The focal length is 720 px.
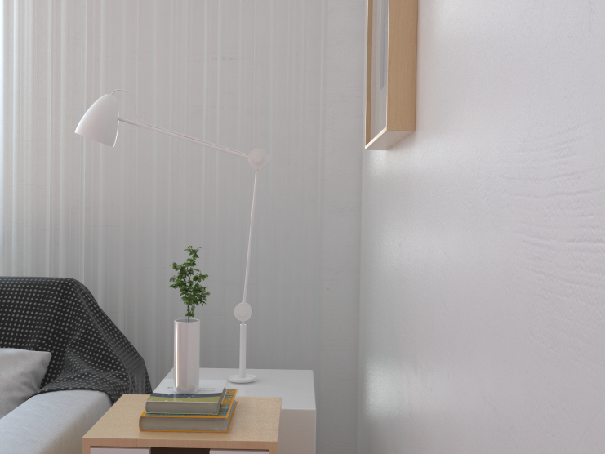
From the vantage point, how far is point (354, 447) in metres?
2.40

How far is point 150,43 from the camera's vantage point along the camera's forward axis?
228 centimetres

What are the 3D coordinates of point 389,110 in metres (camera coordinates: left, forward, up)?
(-0.15, 1.26, 0.20)

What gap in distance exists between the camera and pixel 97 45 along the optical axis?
89.7 inches

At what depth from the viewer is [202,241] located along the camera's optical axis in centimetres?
232

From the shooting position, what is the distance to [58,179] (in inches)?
90.2

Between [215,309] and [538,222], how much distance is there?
5.92 feet

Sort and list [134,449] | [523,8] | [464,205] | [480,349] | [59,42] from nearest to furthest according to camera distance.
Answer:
[523,8]
[480,349]
[464,205]
[134,449]
[59,42]

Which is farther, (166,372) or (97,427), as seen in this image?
(166,372)

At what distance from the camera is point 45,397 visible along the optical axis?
1695 mm

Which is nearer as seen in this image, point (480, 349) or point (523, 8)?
point (523, 8)

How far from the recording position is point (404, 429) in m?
1.34

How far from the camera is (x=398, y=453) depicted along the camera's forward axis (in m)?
1.42

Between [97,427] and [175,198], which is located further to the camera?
[175,198]

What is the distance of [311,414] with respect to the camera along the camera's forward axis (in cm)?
165

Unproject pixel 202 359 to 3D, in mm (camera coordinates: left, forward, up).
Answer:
(322, 2337, -429)

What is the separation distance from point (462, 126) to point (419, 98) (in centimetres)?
35

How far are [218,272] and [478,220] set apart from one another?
5.25 feet

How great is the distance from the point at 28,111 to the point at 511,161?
1.96 m

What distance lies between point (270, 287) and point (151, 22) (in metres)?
0.92

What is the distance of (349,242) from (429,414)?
1.31m

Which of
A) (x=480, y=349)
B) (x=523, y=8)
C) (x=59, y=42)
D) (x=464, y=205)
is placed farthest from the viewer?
(x=59, y=42)

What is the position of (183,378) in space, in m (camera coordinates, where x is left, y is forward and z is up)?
(0.23, 1.40, -0.29)
